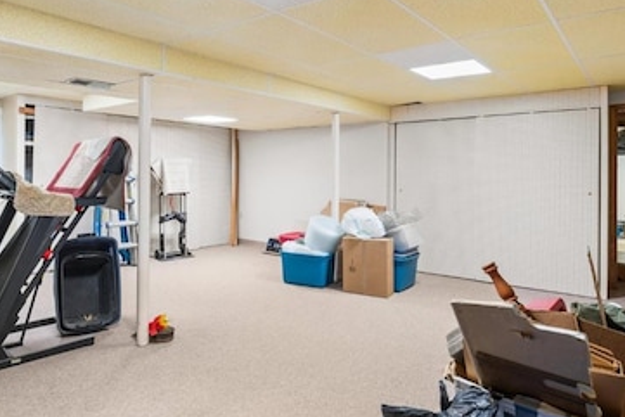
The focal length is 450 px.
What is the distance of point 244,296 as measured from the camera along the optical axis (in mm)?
4658

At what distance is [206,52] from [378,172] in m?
3.61

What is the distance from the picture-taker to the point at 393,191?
642 cm

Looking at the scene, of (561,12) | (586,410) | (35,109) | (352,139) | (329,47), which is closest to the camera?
(586,410)

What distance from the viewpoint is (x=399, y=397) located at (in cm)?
269

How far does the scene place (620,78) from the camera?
15.2ft

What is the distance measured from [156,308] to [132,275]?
4.51 ft

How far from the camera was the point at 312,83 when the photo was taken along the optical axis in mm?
4757

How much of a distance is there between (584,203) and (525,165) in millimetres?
697

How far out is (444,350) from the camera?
11.1 feet

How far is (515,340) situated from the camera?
1296 mm

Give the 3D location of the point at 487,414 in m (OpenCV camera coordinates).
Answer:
(0.43, 0.52, 1.25)

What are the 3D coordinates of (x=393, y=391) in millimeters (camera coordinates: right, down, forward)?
(444, 1040, 2740)

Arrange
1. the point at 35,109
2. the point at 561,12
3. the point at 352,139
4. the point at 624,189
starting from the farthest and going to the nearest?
1. the point at 624,189
2. the point at 352,139
3. the point at 35,109
4. the point at 561,12

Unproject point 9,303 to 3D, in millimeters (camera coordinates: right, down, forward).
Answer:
(-1894, 588, 2677)

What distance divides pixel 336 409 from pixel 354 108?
12.6 feet

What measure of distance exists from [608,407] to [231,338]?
2608 millimetres

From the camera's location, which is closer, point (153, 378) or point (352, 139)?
point (153, 378)

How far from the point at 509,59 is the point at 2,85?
16.1 ft

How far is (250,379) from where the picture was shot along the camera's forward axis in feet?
9.17

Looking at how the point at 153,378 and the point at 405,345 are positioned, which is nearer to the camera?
the point at 153,378

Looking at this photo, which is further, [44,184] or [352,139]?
[352,139]

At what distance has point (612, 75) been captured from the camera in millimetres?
4471
